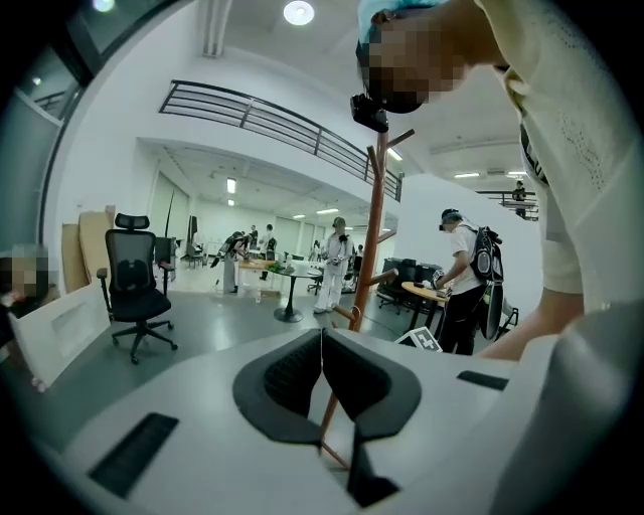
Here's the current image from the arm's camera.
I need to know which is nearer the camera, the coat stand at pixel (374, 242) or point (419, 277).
the coat stand at pixel (374, 242)
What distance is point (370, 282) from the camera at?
0.39 m
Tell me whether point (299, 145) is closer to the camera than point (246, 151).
no
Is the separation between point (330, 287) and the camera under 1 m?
no
